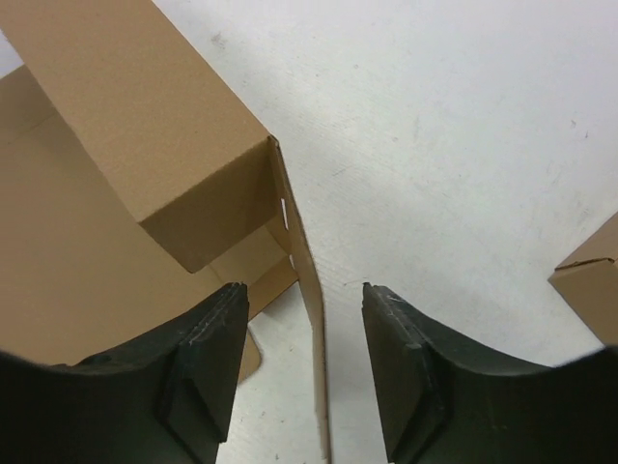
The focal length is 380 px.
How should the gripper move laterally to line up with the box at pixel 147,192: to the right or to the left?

left

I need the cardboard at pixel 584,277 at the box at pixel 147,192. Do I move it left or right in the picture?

left

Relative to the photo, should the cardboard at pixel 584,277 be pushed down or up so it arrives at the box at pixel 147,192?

up

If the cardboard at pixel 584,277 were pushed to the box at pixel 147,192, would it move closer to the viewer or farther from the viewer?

closer

